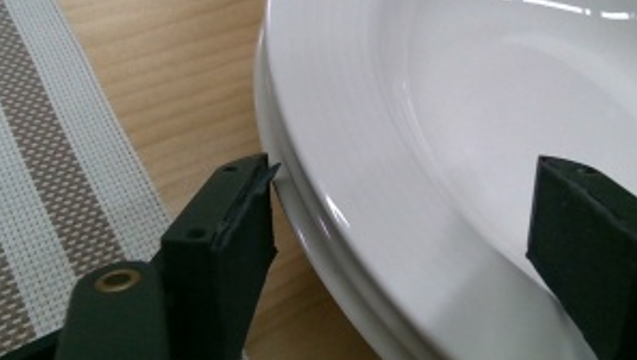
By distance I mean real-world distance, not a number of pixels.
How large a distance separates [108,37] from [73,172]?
54 millimetres

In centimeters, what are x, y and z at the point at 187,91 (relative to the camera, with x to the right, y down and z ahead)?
(-4.3, -3.0, 15.8)

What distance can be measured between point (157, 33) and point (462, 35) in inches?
4.26

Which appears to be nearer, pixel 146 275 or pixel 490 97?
pixel 146 275

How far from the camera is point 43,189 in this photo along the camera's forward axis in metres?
0.130

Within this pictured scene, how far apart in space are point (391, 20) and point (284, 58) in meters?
0.051

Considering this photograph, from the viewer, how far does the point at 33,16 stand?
0.526 feet

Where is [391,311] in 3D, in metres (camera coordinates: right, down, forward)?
(0.012, 0.022, 0.077)

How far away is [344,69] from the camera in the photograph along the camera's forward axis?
99mm

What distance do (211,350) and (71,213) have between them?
0.254 ft

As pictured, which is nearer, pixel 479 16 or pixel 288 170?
pixel 288 170

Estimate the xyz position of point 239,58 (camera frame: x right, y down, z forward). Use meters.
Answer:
(-0.028, -0.044, 0.170)

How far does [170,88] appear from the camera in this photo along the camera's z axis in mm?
156

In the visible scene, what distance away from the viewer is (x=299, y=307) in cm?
12.7

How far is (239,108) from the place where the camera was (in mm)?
158

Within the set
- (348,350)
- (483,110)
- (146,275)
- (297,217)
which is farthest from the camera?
(483,110)

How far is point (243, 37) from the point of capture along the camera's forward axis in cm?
17.6

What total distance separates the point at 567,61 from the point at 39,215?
184 millimetres

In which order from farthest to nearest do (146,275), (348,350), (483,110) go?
(483,110)
(348,350)
(146,275)

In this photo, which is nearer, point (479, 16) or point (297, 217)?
point (297, 217)

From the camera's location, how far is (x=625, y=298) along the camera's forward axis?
0.201 feet

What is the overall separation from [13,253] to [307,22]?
0.296 ft

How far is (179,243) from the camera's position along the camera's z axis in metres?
0.067
